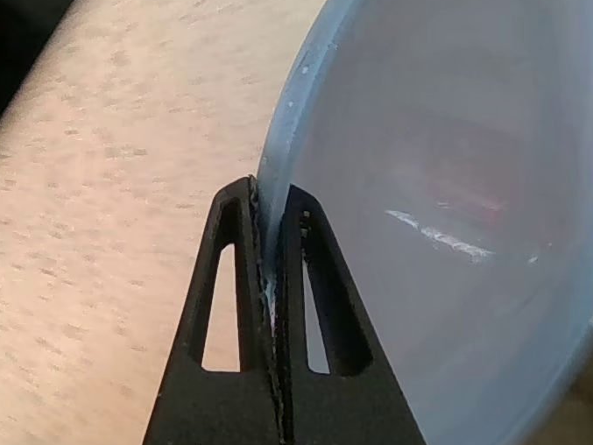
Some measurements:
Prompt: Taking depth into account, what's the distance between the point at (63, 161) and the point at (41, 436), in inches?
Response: 5 inches

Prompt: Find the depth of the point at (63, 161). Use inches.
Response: 9 inches

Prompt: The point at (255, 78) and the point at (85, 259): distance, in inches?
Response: 4 inches

